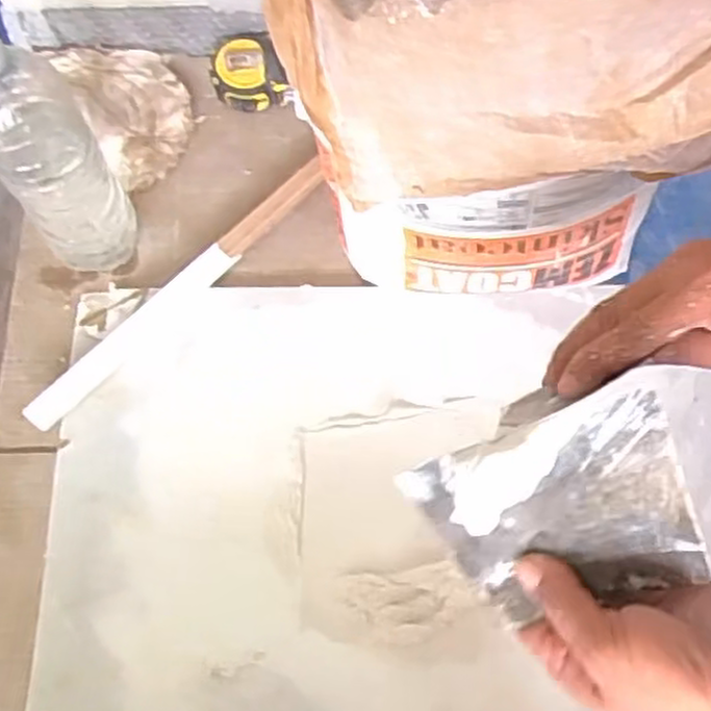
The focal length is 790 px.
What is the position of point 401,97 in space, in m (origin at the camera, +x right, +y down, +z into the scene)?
(0.027, -0.153, 0.466)

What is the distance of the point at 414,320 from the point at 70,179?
0.982ft

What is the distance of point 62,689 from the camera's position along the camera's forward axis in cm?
58.5

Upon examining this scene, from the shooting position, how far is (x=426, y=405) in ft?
2.175

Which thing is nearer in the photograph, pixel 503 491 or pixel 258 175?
pixel 503 491

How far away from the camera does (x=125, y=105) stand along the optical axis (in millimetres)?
766

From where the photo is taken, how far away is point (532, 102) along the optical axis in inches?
17.44

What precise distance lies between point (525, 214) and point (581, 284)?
0.151 meters

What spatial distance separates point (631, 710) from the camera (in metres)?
0.343

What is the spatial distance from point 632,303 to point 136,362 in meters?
0.419

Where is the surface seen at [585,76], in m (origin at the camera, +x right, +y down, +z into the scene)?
(0.126, -0.152, 0.425)

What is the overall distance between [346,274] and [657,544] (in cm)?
41.7

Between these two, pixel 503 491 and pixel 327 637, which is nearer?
pixel 503 491

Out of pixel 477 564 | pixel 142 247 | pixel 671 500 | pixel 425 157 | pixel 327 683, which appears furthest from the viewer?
pixel 142 247

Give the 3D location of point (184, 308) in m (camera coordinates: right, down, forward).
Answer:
(-0.146, -0.040, 0.686)

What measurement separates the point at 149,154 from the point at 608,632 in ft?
1.939

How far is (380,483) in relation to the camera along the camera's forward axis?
628 millimetres

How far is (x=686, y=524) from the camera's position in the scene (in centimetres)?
34.5

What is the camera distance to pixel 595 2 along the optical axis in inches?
15.06

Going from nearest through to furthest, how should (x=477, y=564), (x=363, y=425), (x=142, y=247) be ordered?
1. (x=477, y=564)
2. (x=363, y=425)
3. (x=142, y=247)

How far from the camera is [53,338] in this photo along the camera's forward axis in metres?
0.691

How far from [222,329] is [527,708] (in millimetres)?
383

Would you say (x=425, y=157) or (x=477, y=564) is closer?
(x=477, y=564)
